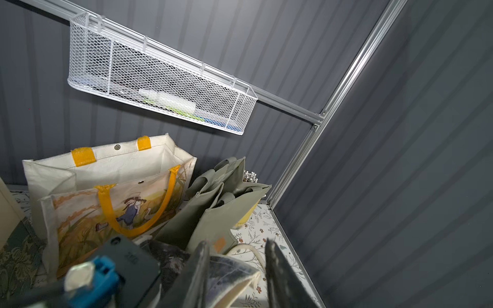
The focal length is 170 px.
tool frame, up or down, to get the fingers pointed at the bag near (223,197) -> Down
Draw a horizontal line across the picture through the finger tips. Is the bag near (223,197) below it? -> No
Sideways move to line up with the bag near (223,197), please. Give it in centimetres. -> Left 3.8 centimetres
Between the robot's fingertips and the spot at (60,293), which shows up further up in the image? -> The robot's fingertips
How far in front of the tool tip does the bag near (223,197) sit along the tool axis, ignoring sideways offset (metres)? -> 0.240 metres
